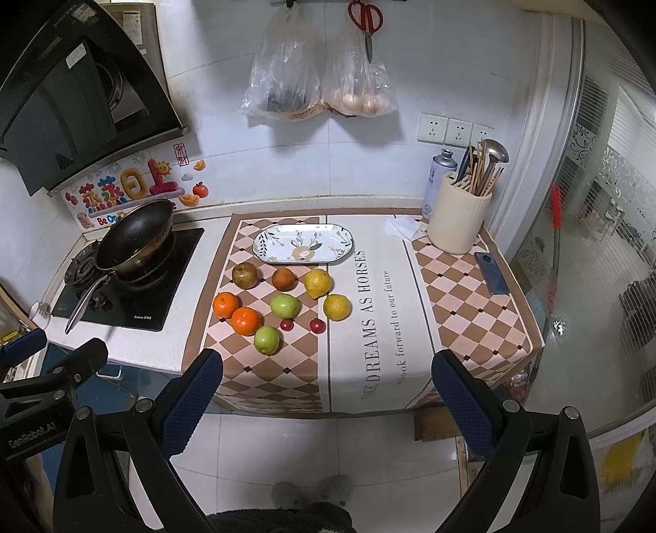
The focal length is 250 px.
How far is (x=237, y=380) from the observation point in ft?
1.584

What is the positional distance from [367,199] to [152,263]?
70.1cm

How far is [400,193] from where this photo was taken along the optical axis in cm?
80.1

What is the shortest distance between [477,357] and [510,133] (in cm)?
72.0

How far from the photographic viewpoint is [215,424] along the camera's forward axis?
1049 millimetres

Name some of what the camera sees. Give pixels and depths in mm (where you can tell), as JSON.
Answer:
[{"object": "phone", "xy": [492, 272], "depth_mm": 625}, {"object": "spray can", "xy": [438, 180]}, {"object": "empty oval patterned plate", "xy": [303, 242], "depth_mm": 718}, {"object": "cream utensil holder", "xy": [458, 217], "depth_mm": 593}]

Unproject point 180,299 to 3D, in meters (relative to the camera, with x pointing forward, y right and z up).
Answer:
(0.605, -0.396, -0.057)

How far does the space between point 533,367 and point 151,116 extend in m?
1.633

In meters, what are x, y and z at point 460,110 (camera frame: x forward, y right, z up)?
(0.548, 0.396, 0.498)

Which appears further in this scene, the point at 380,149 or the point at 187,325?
the point at 380,149

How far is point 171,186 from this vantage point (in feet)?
2.402

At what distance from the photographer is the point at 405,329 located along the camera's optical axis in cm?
53.5

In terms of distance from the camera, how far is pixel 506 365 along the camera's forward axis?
504 millimetres

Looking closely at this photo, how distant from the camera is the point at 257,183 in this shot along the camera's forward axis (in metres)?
0.762

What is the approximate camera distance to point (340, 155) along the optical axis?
0.697m

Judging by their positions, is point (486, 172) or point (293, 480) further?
point (293, 480)

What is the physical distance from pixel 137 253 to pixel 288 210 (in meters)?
0.505

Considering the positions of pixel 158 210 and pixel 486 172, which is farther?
pixel 158 210
